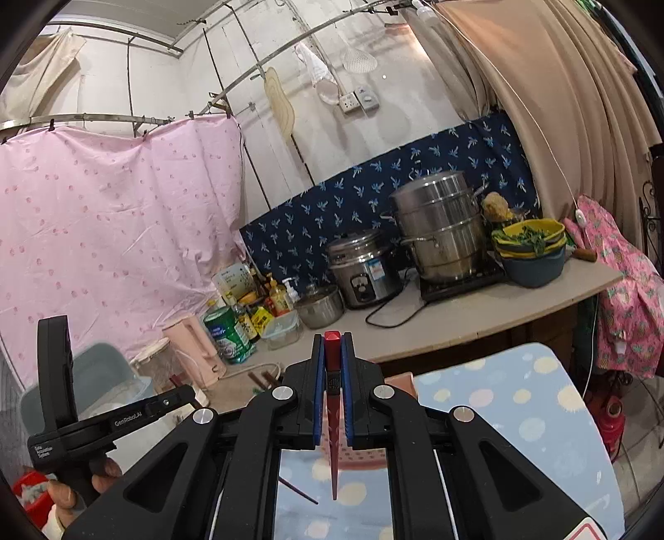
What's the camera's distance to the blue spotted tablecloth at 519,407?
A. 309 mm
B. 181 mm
A
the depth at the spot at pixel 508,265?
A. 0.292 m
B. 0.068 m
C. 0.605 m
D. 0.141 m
C
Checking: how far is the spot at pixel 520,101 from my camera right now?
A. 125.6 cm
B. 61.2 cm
B
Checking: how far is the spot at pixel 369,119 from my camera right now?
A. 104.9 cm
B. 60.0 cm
A
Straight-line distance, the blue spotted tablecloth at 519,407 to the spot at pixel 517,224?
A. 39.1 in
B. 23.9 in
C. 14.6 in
B
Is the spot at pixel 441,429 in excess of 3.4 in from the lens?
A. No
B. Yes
A
